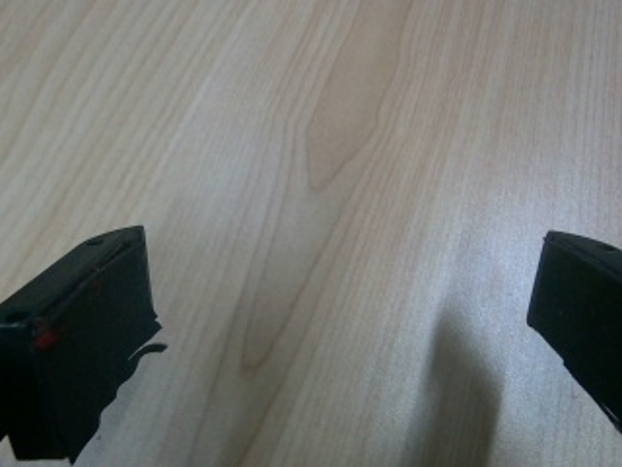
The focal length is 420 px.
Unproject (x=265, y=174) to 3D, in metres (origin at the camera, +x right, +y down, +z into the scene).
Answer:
(-0.015, -0.020, 0.140)

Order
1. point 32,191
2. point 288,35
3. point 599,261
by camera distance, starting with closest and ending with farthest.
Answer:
1. point 599,261
2. point 32,191
3. point 288,35

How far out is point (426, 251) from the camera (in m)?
0.127

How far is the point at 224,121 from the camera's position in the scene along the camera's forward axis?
149 mm

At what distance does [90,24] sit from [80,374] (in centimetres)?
16.4

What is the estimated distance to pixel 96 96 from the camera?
15.6 cm

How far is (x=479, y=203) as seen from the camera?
134mm

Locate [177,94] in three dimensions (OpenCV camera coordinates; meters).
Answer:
(-0.050, -0.052, 0.155)

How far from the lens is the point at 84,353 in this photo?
0.209ft

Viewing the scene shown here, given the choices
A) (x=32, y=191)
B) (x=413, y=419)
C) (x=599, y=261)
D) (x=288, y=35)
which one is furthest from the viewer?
(x=288, y=35)

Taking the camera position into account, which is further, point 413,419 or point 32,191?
point 32,191

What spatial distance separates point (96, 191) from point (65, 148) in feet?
0.076

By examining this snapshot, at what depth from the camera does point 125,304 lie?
0.072m

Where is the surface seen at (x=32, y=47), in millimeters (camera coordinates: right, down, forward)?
(-114, -76, 168)

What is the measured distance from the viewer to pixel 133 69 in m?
0.161

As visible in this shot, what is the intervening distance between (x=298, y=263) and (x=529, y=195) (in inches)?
3.00

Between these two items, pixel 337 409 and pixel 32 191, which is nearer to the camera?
pixel 337 409

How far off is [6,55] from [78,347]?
16.3 cm

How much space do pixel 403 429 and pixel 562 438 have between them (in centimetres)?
3.9

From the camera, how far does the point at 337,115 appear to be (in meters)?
0.149

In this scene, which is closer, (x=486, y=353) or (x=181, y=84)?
(x=486, y=353)

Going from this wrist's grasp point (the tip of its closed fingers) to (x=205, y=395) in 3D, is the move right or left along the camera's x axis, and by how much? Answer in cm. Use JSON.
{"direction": "left", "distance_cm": 3.5}

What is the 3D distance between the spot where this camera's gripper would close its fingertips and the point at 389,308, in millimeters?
21

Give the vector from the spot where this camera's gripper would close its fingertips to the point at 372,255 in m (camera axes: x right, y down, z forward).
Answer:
(0.011, -0.001, 0.013)

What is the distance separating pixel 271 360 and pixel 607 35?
6.81 inches

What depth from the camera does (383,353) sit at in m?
0.115

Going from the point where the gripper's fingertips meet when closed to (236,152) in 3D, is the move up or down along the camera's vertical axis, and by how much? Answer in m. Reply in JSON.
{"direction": "up", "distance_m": 0.035}
